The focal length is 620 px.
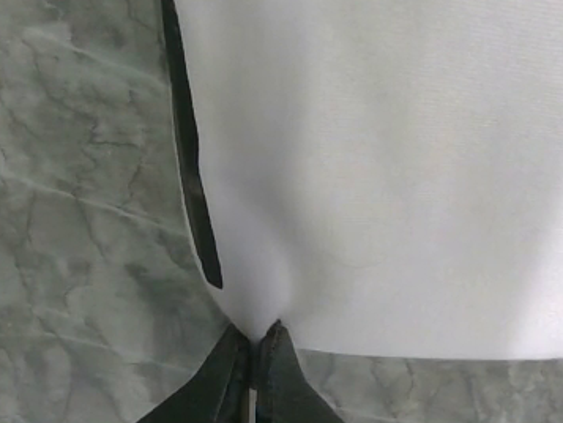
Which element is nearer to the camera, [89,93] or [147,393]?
[89,93]

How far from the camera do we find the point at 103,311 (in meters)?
0.141

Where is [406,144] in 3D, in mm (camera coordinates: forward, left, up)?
(131, -26, 14)

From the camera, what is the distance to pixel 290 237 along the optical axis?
0.456 ft

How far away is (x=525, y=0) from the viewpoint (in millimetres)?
118

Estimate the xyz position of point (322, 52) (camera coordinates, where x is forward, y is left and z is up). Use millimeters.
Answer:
(121, -8, 30)

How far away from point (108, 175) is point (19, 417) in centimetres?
6.9

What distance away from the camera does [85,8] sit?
0.379 ft

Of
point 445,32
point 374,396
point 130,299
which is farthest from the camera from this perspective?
point 374,396

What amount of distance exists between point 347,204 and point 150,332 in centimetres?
5.5

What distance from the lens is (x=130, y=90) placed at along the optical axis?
4.82 inches

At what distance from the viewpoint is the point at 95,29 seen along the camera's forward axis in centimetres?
11.7

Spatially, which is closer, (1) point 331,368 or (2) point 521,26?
(2) point 521,26

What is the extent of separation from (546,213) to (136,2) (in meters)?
0.098

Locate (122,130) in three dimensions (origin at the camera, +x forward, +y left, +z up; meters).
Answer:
(0.125, 0.032, 0.016)

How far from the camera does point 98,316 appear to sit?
142mm

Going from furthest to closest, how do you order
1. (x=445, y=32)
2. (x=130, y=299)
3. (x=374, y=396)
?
(x=374, y=396)
(x=130, y=299)
(x=445, y=32)

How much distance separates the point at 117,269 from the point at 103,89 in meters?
0.040

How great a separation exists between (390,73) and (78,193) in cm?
6.8

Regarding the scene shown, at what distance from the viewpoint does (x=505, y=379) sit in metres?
0.167

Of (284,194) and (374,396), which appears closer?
(284,194)

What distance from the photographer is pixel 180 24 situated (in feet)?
0.389

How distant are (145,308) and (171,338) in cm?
1.0
